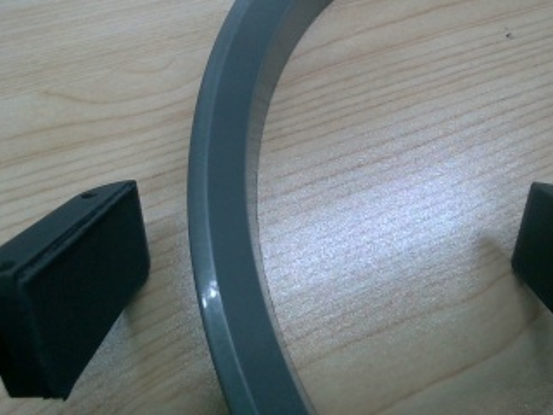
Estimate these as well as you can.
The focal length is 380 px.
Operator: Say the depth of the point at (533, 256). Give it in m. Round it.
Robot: 0.08
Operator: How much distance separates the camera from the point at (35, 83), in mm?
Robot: 123
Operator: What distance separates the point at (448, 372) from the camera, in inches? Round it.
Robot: 3
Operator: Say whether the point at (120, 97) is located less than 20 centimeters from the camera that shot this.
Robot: Yes
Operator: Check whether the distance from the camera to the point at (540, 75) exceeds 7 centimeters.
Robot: Yes
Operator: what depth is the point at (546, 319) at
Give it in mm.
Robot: 86
